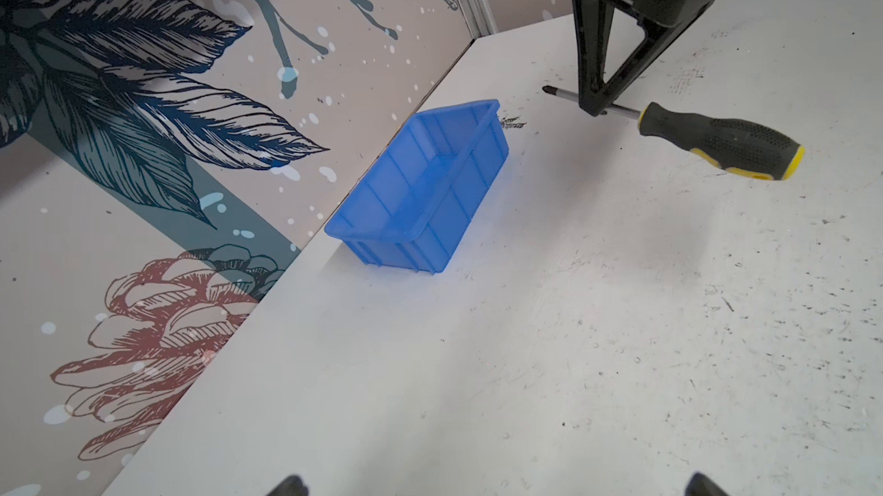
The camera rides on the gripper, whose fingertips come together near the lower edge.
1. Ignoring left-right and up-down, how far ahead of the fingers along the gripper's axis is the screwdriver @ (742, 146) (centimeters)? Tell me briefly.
About 14.3 cm.
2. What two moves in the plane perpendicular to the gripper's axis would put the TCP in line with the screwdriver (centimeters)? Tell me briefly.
It needs 13.5 cm right and 5.6 cm up.
